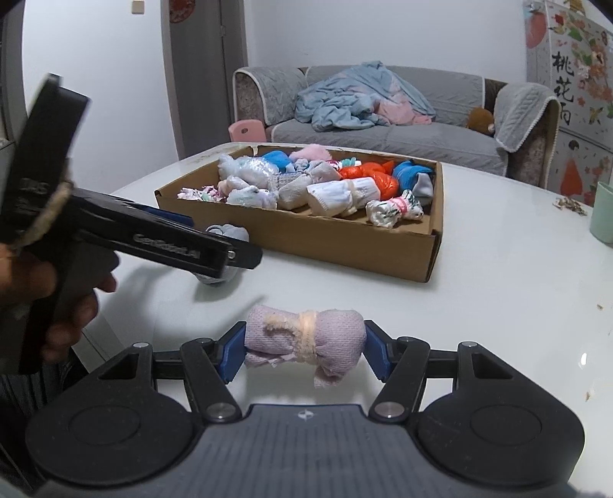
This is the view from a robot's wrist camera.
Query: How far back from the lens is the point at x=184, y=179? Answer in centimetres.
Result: 35.2 cm
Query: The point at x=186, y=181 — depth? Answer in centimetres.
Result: 35.5 cm
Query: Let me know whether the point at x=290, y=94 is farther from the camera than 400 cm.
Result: no
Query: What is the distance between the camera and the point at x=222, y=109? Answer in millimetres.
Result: 2011 mm
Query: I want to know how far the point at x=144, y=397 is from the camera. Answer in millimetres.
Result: 55 mm
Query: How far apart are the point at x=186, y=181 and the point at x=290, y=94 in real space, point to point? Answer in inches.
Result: 56.6 in
